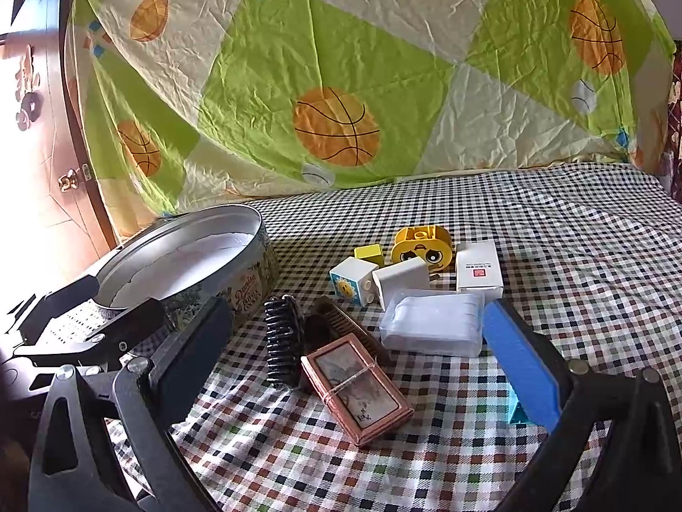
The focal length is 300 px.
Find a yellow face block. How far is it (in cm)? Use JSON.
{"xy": [431, 241], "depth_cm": 29.2}
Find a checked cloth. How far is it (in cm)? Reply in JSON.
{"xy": [610, 268], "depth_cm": 22.7}
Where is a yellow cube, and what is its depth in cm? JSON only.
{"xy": [371, 252], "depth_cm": 31.6}
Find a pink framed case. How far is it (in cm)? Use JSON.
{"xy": [349, 381], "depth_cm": 17.2}
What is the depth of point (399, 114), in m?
0.512
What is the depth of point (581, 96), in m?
0.425
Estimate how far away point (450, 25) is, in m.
0.430
